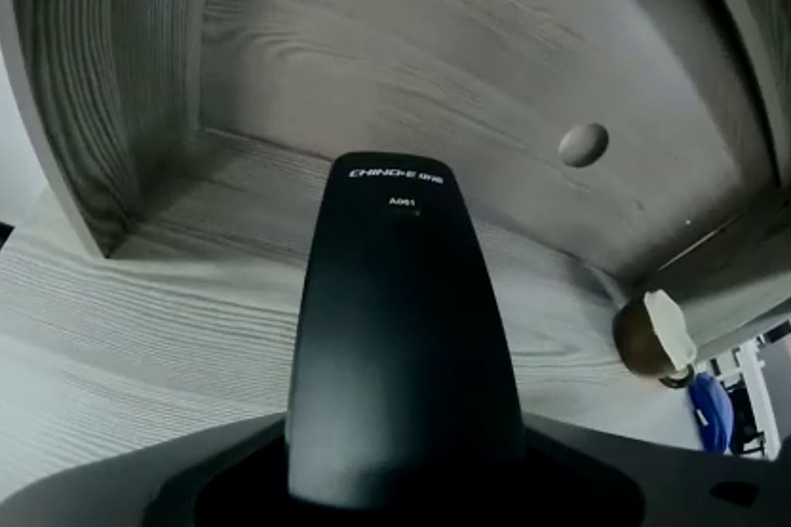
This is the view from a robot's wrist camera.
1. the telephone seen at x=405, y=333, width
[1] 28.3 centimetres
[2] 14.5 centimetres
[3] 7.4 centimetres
3
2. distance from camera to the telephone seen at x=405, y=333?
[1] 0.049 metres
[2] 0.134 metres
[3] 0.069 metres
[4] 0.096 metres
4
